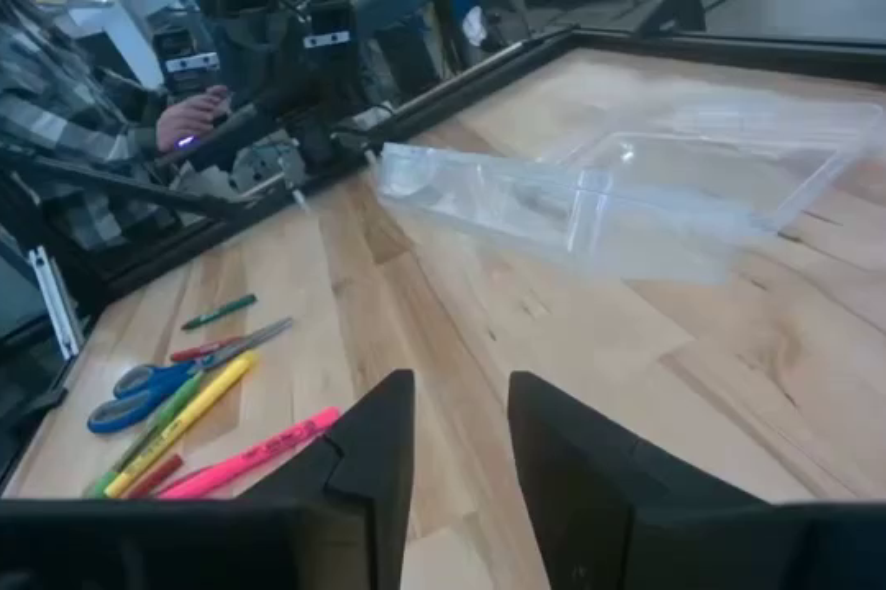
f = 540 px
(1) How close are the fingertips to the yellow highlighter, distance-wise? Reply in plain English.
Solution: From the fingertips, the distance to the yellow highlighter comes to 342 mm.
(2) Going by the picture from the wrist, should the gripper shift up or shift down to point at the pink marker at (215, 476)? Reply in plain English.
Solution: In the gripper's camera frame, the direction toward the pink marker at (215, 476) is down.
(3) For alignment with the pink marker at (215, 476), would you move the gripper left or right? Reply in plain English.
Solution: To center on the pink marker at (215, 476), the arm must translate left.
(4) teleop check: sideways distance from claw to the green pen at (248, 300)? Reply in plain English.
Solution: Measured left/right from the fingertips, the green pen at (248, 300) sits 172 mm left.
(5) Advance the TCP 300 mm along its approach direction: would it remain short of the green pen at (248, 300)?
Solution: Yes.
(6) After going 91 mm forward, am I still short of the pink marker at (215, 476)?
Solution: Yes.
